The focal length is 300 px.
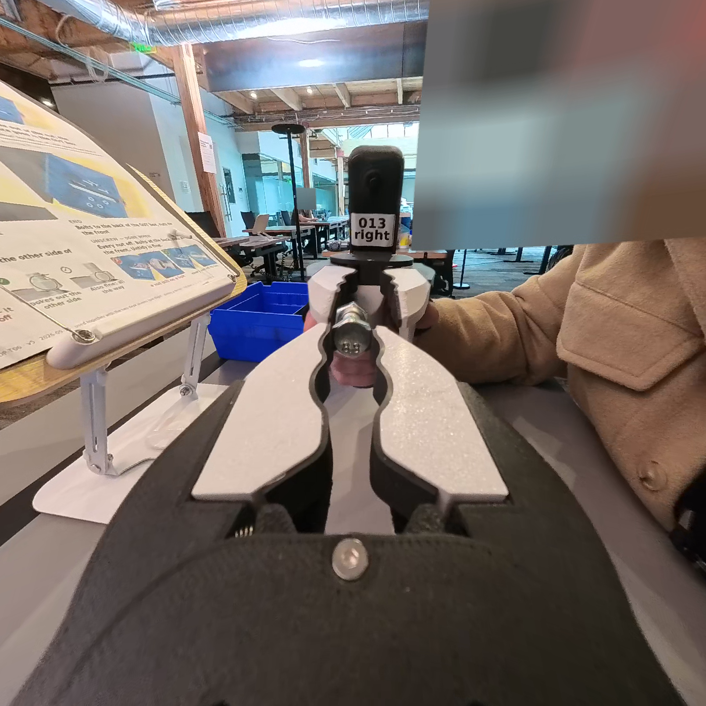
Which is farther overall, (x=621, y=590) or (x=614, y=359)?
(x=614, y=359)

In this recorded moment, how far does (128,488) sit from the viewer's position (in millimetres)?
298

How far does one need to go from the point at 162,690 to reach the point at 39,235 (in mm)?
340

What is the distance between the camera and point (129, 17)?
299.3 centimetres

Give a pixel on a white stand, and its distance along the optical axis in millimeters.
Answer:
[147, 318], 247 millimeters

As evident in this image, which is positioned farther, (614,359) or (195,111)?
(195,111)

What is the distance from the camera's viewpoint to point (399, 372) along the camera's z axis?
97 millimetres

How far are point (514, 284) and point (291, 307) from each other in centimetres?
431.7

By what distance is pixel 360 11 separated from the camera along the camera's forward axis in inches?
111.91

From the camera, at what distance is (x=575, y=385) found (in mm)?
365

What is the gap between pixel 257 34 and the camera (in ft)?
9.991

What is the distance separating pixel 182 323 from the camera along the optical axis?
0.305 meters

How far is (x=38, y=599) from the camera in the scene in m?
0.217

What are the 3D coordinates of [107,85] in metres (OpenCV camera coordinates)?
(-4.109, -4.485, 4.966)

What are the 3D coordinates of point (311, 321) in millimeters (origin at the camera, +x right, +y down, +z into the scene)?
(-35, -27, 254)

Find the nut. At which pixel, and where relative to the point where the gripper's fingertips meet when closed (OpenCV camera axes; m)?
(350, 309), offset (-0.001, -0.011, -0.001)

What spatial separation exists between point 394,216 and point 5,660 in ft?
1.347

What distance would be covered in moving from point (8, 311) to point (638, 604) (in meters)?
0.474

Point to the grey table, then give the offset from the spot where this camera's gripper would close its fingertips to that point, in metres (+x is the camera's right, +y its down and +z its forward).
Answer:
(573,439), offset (0.265, 0.115, 0.213)

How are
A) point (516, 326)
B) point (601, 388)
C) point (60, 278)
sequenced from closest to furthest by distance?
point (60, 278)
point (601, 388)
point (516, 326)
